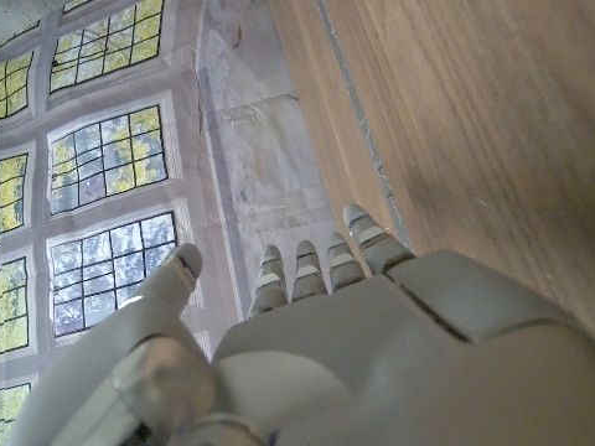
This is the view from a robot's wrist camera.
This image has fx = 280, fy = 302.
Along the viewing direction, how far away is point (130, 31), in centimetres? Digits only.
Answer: 62.2
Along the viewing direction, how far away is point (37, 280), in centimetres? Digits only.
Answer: 49.4
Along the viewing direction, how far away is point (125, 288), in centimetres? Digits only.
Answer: 48.1
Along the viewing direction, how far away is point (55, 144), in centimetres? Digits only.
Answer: 56.1
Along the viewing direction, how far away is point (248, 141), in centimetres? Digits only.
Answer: 55.4
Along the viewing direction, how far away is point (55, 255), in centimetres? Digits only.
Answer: 50.1
